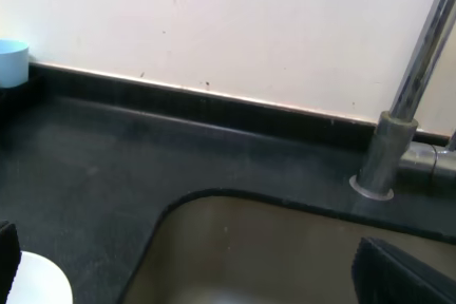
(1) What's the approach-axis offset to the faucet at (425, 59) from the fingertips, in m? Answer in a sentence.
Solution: Along where the gripper points, the separation between its tips and the faucet at (425, 59) is 0.261 m.
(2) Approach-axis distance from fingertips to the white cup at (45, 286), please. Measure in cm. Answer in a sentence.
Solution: Along the gripper's pointing direction, the white cup at (45, 286) lies ahead of the fingertips by 5.7 cm.
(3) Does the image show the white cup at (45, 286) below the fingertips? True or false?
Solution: True.
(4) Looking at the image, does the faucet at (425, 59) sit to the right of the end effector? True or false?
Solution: True
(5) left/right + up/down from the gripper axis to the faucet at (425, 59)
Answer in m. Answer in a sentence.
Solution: It's 0.229 m to the right and 0.026 m down in the gripper's frame.
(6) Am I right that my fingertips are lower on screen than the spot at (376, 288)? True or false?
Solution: False.
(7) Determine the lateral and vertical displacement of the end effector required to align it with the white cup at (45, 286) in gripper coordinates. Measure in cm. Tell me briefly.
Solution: Go 8.1 cm to the left and 9.5 cm down.
